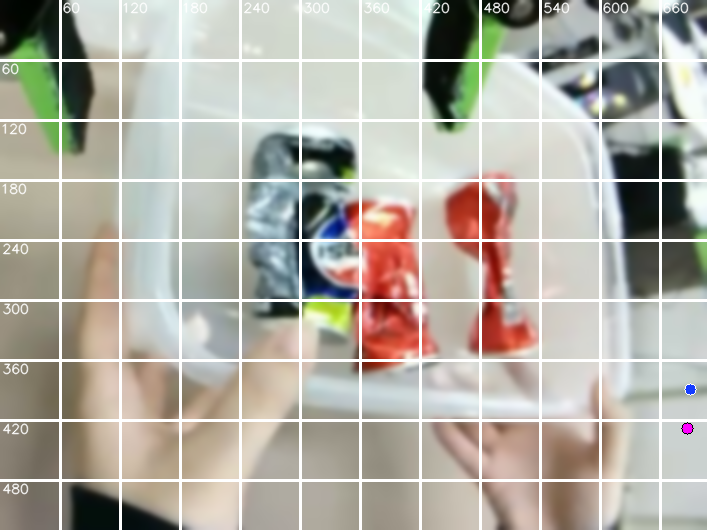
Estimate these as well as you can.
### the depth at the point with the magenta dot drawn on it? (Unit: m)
2.25

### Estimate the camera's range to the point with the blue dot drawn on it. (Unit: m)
2.27

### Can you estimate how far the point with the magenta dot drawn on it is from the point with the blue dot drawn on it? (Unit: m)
0.16

